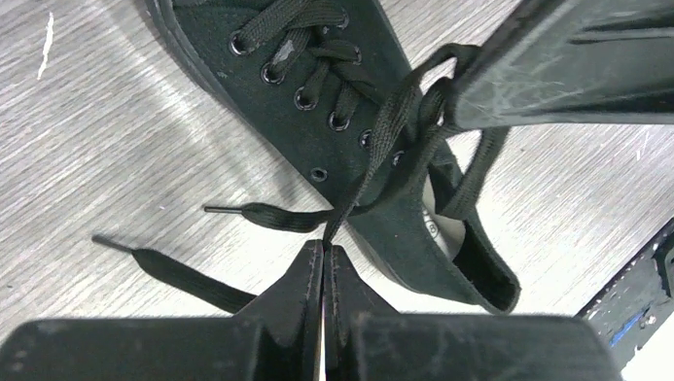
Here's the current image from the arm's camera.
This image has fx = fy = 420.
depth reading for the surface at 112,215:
19 cm
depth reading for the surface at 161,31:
16 cm
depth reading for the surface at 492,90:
12 cm
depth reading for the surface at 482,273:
23 cm
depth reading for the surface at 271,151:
22 cm
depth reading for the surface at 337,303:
9 cm
